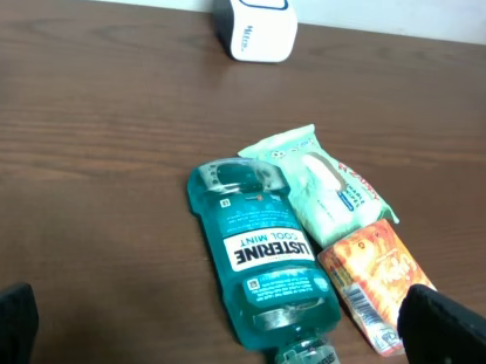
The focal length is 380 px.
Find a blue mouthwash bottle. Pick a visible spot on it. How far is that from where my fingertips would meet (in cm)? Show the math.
Where the fingertips would meet: at (211, 307), depth ≈ 9.5 cm
Blue mouthwash bottle: at (279, 295), depth ≈ 21.1 cm
Ahead = object depth - fingertip depth = 21.1 - 9.5 = 11.6 cm
Right of the fingertips ≈ 3.6 cm
Down from the fingertips ≈ 3.5 cm
Total distance = √(ahead² + right² + down²) = √(11.6² + 3.6² + 3.5²) = 12.6 cm
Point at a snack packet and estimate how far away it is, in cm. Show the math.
Position in the image: (372, 269)
Opposite edges: (350, 311), (416, 263)
Size in the image = √((416 - 350)² + (311 - 263)²) = 82 px
Real size ≈ 5.3 cm
Depth = focal length × real size / size in the image = 380 × 5.3 / 82 = 24.6 cm
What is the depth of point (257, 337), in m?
0.21
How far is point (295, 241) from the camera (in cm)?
24.3
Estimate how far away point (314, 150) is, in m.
0.33
